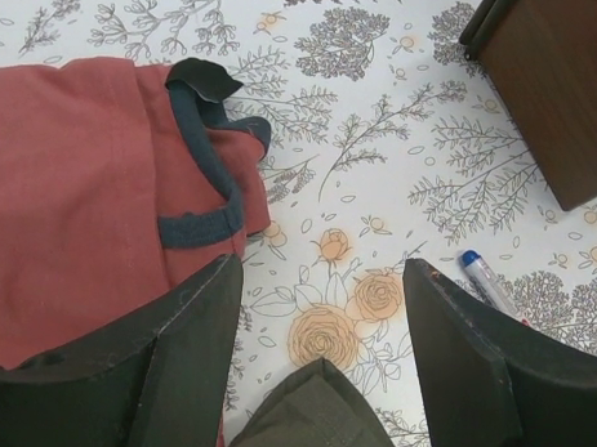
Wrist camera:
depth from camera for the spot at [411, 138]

~32.2cm

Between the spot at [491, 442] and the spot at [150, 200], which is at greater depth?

the spot at [150, 200]

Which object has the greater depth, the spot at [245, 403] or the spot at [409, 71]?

the spot at [409, 71]

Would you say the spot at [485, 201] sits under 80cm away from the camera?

yes

